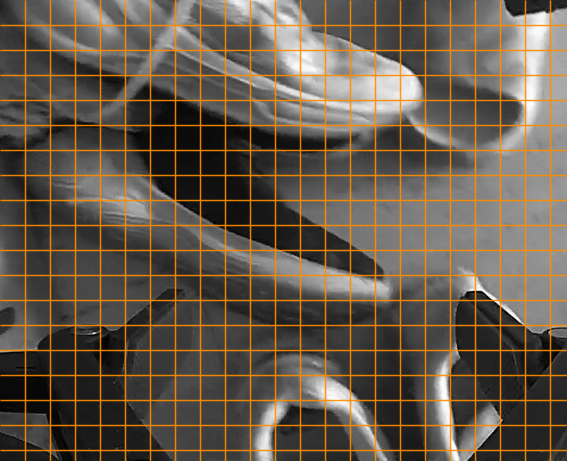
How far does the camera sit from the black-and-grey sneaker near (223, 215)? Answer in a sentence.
The distance between the camera and the black-and-grey sneaker near (223, 215) comes out to 33.6 centimetres.

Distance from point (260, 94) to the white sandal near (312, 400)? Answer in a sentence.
The segment joining the white sandal near (312, 400) and point (260, 94) has a length of 15.7 centimetres.

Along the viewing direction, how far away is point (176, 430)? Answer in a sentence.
Point (176, 430) sits 39.4 centimetres from the camera.

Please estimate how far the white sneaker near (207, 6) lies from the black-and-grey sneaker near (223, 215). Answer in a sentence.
Going straight from the white sneaker near (207, 6) to the black-and-grey sneaker near (223, 215) covers 12.0 centimetres.

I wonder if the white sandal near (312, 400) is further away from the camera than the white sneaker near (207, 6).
yes

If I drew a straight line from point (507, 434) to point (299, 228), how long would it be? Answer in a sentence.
From point (507, 434) to point (299, 228) it is 26.8 centimetres.

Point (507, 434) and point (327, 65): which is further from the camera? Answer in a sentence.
In terms of distance to the camera, between point (507, 434) and point (327, 65) the larger belongs to point (327, 65).

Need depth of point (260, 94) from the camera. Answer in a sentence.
The distance between the camera and point (260, 94) comes out to 27.7 centimetres.

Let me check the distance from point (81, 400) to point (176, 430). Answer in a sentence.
From point (81, 400) to point (176, 430) it is 33.8 centimetres.

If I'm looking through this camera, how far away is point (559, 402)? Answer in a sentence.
Point (559, 402) appears at a camera distance of 7.5 centimetres.

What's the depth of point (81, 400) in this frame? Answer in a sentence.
From the look of it, point (81, 400) is 8.0 centimetres from the camera.

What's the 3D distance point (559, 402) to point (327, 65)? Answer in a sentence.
From point (559, 402) to point (327, 65) it is 24.9 centimetres.

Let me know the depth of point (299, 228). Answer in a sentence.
In this image, the depth of point (299, 228) is roughly 33.6 centimetres.

